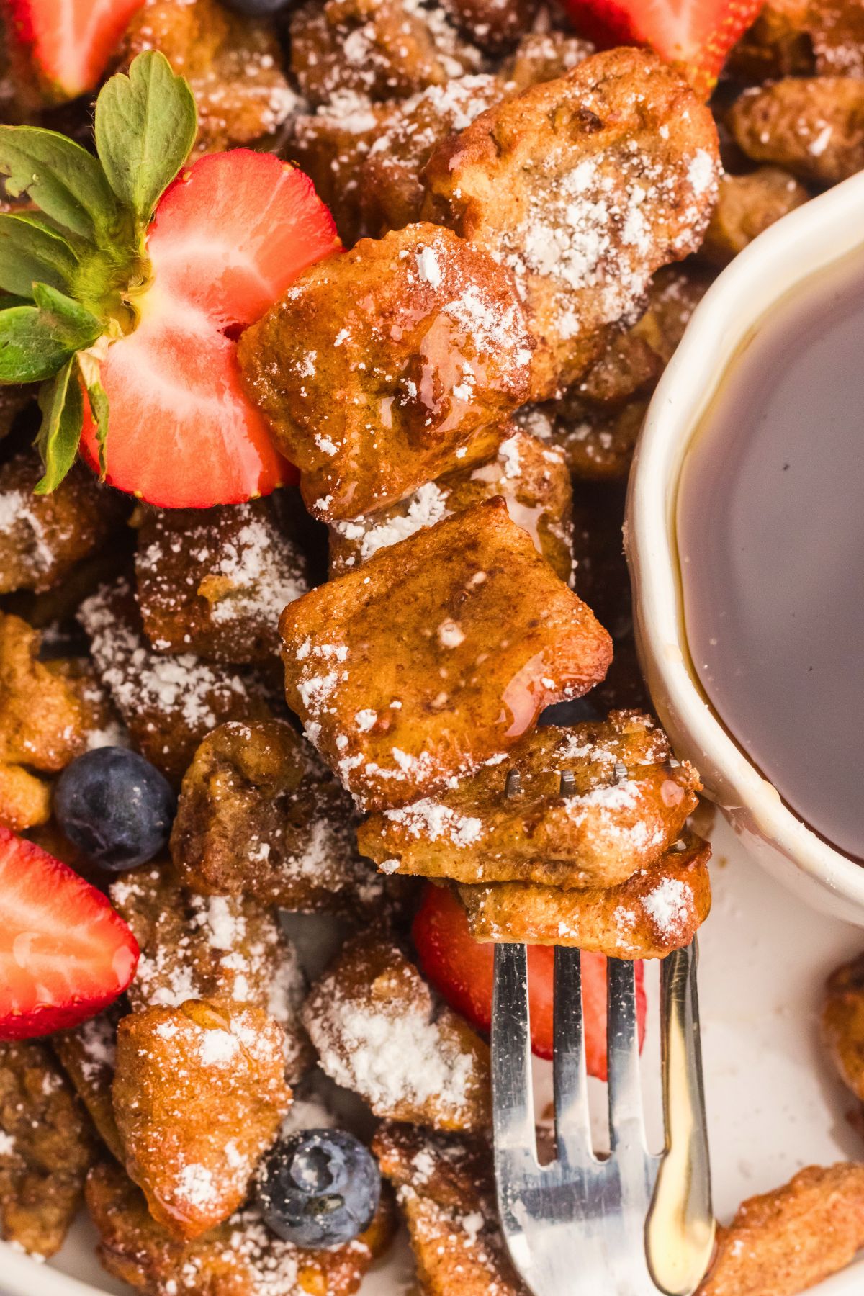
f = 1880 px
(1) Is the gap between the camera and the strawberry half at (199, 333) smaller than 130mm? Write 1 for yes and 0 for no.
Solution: 0
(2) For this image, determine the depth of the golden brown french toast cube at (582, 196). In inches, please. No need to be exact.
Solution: Around 8in.
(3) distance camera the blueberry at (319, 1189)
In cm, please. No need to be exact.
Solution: Around 22cm.
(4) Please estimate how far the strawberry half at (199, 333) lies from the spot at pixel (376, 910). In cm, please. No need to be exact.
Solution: Around 7cm.
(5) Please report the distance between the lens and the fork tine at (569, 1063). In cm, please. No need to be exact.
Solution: It's about 22cm away.
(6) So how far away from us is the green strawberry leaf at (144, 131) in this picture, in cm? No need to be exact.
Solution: The green strawberry leaf at (144, 131) sits about 20cm away.
